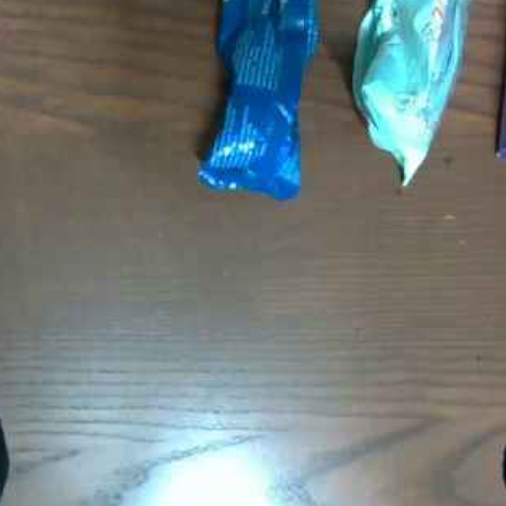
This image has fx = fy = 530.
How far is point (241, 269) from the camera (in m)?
0.308
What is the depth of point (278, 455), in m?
0.317
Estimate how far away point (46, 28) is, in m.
0.284
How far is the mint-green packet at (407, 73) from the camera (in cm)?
29.9
